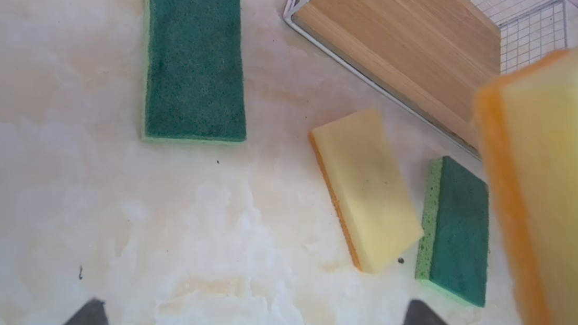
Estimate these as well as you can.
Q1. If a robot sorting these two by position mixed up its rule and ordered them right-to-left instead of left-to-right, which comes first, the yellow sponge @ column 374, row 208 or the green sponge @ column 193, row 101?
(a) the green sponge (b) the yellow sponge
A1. (b) the yellow sponge

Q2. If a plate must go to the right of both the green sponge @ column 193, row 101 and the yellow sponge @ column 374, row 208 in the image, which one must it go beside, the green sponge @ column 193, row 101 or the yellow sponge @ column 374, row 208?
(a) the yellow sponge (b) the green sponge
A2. (a) the yellow sponge

